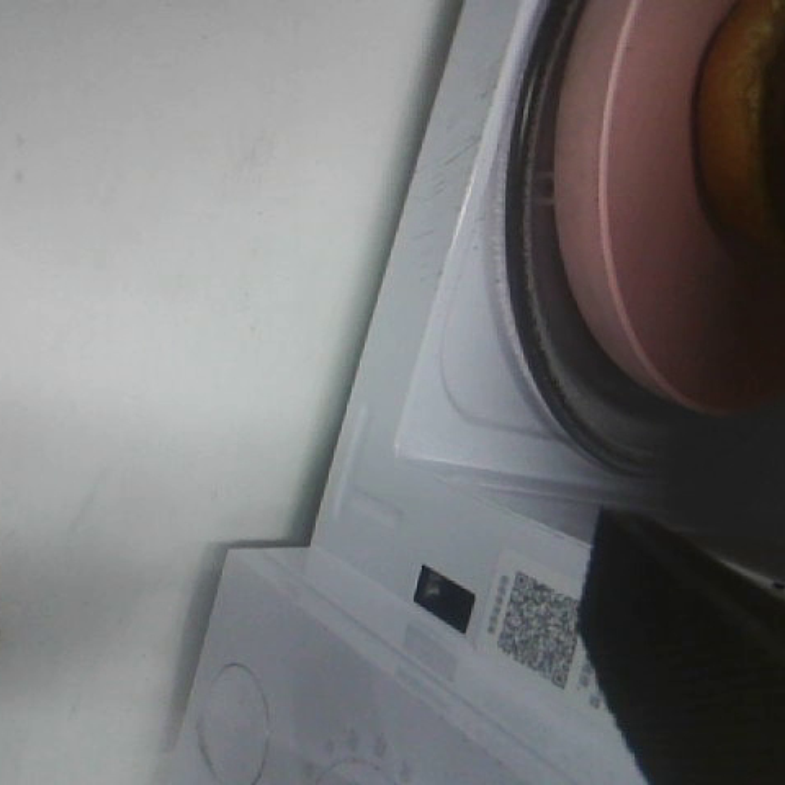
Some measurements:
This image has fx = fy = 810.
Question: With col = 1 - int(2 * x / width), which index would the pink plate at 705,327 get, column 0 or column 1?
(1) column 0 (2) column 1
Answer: 1

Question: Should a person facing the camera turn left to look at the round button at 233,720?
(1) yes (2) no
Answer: 2

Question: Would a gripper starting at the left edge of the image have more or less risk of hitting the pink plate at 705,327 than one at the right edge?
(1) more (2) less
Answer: 2

